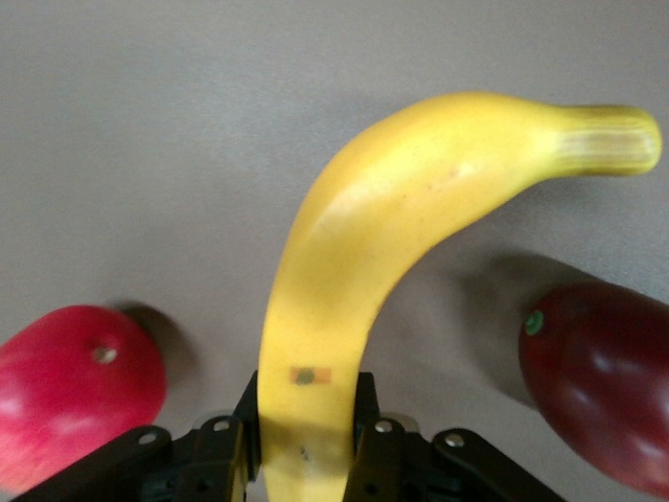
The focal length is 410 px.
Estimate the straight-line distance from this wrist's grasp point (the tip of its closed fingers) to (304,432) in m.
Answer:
0.052

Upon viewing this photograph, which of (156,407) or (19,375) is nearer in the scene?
(19,375)

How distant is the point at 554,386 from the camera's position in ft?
0.452

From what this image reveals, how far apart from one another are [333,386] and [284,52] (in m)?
0.146

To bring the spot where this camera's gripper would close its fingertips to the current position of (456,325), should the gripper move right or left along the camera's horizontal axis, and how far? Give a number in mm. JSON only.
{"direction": "right", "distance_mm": 65}

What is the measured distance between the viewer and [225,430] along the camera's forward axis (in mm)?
115

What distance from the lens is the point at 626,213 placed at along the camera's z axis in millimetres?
166

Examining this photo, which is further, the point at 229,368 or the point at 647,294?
the point at 229,368

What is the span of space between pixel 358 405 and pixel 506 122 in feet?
0.319

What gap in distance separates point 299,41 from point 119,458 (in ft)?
0.557

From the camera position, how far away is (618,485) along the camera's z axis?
0.184 meters

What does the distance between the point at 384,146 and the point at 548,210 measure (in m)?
0.109

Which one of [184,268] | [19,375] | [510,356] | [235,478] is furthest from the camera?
[184,268]

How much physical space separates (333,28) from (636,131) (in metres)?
0.128

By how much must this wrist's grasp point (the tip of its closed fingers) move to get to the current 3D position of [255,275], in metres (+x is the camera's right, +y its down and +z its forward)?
(-0.030, -0.052, 0.034)

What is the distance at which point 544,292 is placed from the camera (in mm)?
176

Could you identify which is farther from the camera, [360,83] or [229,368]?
[229,368]

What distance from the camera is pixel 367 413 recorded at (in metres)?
0.129

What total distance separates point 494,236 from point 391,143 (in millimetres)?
100

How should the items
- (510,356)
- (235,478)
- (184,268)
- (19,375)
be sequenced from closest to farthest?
1. (235,478)
2. (19,375)
3. (510,356)
4. (184,268)

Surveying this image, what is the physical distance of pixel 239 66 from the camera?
18.5 cm

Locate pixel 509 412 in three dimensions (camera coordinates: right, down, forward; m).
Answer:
(0.080, 0.073, 0.187)

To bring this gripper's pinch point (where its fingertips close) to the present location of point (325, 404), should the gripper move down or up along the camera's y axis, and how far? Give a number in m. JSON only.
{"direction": "up", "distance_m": 0.021}

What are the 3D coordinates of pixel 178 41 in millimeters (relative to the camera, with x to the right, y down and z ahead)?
(-75, -100, 188)

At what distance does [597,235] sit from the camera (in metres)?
0.169

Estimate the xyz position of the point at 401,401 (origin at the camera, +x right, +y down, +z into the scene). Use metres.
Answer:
(0.031, 0.070, 0.195)

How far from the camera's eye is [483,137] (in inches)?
3.69
